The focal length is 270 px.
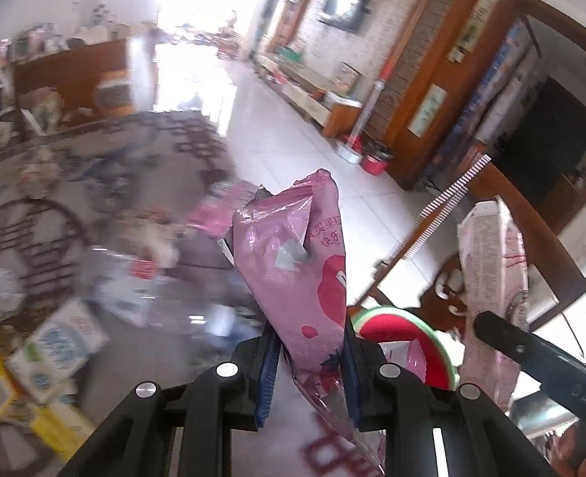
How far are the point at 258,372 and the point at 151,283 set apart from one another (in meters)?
0.196

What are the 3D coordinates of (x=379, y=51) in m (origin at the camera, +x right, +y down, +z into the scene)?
(0.801, -1.831, 2.055)

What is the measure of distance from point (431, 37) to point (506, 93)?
3.527ft

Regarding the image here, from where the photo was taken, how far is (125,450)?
0.041m

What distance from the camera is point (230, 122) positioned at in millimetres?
2183

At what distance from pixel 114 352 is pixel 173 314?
81 mm

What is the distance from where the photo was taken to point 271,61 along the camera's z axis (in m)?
3.014

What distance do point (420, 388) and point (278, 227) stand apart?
8.1cm

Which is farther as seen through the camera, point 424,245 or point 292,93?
point 292,93

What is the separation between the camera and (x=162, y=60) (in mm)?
3051

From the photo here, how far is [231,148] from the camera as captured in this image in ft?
6.226

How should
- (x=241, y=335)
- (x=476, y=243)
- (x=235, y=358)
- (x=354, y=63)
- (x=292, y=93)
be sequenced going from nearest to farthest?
(x=235, y=358), (x=476, y=243), (x=241, y=335), (x=354, y=63), (x=292, y=93)

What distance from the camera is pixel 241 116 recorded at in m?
2.318

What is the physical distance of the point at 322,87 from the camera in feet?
8.021

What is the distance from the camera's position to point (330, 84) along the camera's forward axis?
258.6 cm

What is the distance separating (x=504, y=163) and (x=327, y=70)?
8.192 feet

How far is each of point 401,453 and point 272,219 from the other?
9.6 cm

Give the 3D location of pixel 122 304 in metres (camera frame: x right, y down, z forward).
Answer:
(-0.165, 0.060, 0.215)

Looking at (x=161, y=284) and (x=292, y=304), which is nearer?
(x=292, y=304)

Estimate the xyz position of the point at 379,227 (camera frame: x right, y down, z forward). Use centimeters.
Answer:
(57.5, -7.6, 173.8)

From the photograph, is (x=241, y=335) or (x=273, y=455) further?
(x=241, y=335)

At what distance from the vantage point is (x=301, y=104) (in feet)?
8.582

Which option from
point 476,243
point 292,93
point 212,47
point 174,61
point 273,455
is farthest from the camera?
point 212,47
